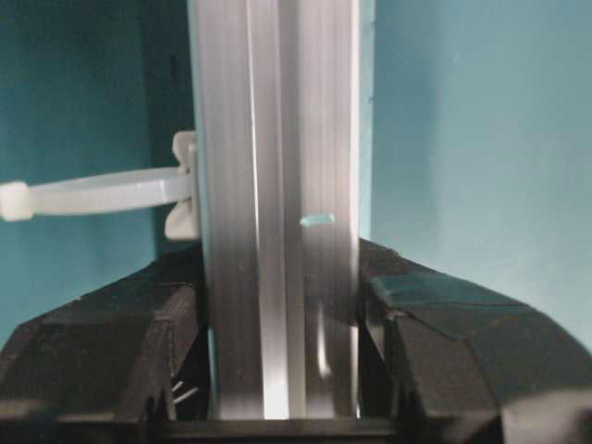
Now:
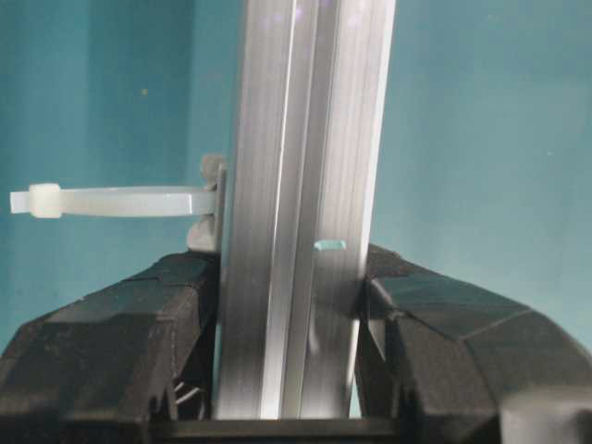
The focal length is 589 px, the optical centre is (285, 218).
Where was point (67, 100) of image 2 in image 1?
out of view
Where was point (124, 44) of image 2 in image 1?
out of view
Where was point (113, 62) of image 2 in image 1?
out of view
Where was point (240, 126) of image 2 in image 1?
moved
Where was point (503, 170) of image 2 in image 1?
out of view
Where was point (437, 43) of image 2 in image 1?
out of view
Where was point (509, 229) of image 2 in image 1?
out of view
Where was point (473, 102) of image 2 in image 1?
out of view
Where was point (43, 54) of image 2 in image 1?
out of view
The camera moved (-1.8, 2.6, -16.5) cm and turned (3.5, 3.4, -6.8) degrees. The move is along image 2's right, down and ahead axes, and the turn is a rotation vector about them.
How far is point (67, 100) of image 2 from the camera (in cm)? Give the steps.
Match in image 1: out of view, so can't triangulate
Depth ≈ 31.6 cm
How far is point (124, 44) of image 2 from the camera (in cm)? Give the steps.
Match in image 1: out of view, so can't triangulate
Depth ≈ 31.3 cm
